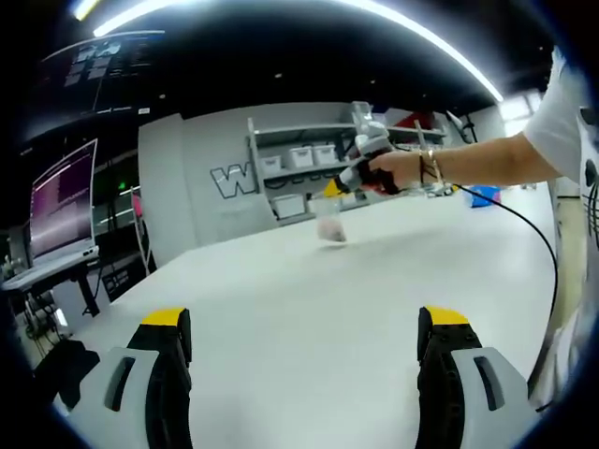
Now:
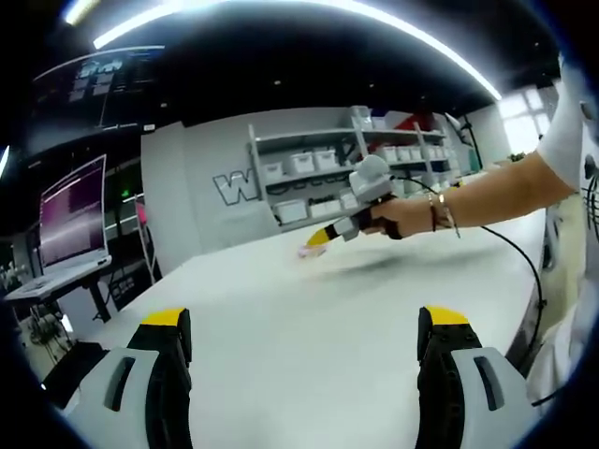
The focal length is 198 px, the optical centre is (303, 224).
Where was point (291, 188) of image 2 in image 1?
[289, 182]
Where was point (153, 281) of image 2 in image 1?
[148, 273]
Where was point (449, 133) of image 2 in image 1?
[450, 131]
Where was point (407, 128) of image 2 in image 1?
[408, 126]
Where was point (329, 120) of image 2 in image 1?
[330, 115]
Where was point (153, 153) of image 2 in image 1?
[150, 145]
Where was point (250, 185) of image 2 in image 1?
[248, 179]
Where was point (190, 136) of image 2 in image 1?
[188, 128]
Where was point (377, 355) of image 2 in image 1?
[400, 366]
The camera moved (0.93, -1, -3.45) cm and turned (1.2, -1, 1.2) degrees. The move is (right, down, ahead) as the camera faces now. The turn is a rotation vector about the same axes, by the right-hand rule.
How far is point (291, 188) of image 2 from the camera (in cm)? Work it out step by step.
Same point in image 1: (289, 182)
Lens distortion: small
With the camera's turn undone = (289, 182) rotated by (-1.2, 1, -1.2) degrees = (292, 187)
Parallax in x = 292 - 291 = 1 px, too small to triangulate
Depth ≈ 309.3 cm
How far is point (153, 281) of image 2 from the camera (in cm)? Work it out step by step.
Same point in image 1: (148, 273)
Lens distortion: too large to triangulate
Depth ≈ 200.3 cm
